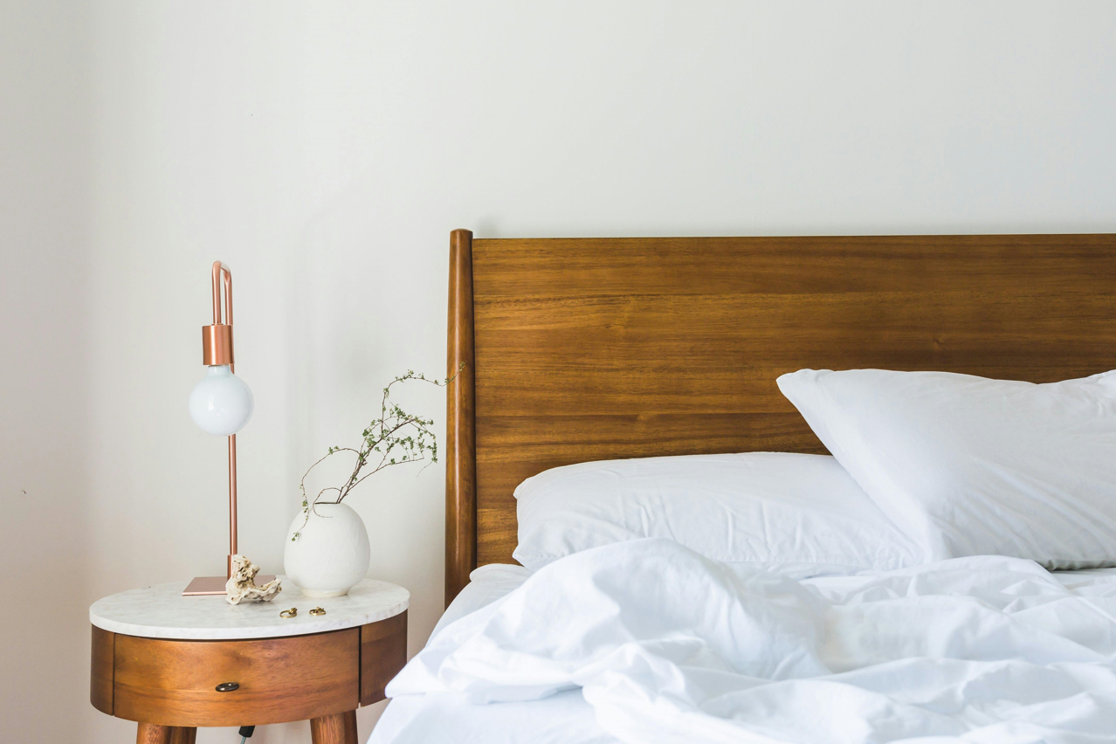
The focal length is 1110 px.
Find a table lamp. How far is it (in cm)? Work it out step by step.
Location: (222, 415)
Endpoints: (219, 261), (222, 592)
Apparent size = sqrt((222 - 219)**2 + (592 - 261)**2) = 331 px
Physical size ~ 47.8 cm
Distance = focal length * physical size / apparent size = 1110 * 47.8 / 331 = 160.3 cm
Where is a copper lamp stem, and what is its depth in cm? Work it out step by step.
Location: (217, 284)
Endpoints: (222, 264), (231, 575)
Apparent size = sqrt((231 - 222)**2 + (575 - 264)**2) = 311 px
Physical size ~ 46.6 cm
Distance = focal length * physical size / apparent size = 1110 * 46.6 / 311 = 166.3 cm
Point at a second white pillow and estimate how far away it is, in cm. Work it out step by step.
Location: (715, 512)
Endpoints: (518, 502), (916, 549)
Apparent size = sqrt((916 - 518)**2 + (549 - 502)**2) = 401 px
Physical size ~ 54.2 cm
Distance = focal length * physical size / apparent size = 1110 * 54.2 / 401 = 150.0 cm
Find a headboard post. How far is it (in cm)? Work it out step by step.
Location: (458, 424)
Endpoints: (449, 602), (462, 230)
Apparent size = sqrt((462 - 449)**2 + (602 - 230)**2) = 372 px
Physical size ~ 59.6 cm
Distance = focal length * physical size / apparent size = 1110 * 59.6 / 372 = 177.8 cm
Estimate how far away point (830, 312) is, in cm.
181.6
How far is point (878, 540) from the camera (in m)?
1.452
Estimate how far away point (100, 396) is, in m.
1.811
